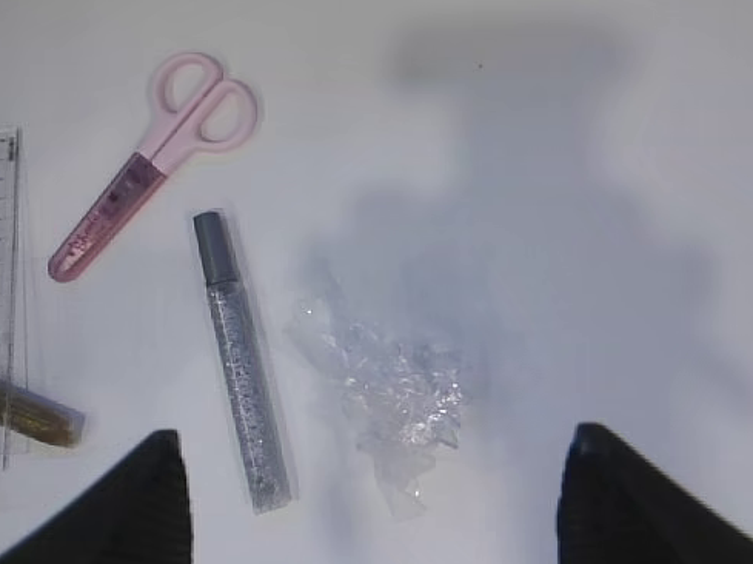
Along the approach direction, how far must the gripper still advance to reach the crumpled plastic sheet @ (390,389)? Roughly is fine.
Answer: ~172 mm
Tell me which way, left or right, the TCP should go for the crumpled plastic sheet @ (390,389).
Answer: right
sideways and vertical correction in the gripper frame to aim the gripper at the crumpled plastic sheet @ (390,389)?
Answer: 11 mm to the right, 96 mm down
